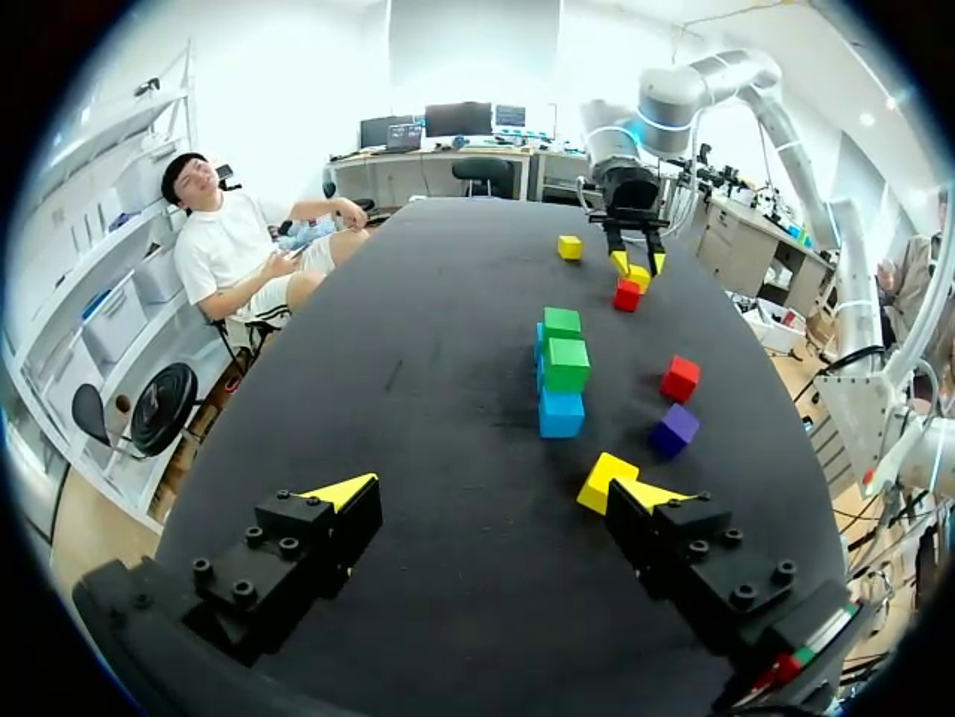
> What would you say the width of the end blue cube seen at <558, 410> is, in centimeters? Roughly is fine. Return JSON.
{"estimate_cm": 3}
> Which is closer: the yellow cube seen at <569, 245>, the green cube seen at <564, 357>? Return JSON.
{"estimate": "green cube"}
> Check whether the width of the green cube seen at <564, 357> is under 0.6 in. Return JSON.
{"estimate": false}
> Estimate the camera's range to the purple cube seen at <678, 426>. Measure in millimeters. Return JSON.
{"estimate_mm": 220}
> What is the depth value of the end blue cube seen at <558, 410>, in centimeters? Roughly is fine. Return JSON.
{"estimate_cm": 23}
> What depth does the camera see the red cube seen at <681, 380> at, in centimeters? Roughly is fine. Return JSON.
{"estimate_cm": 26}
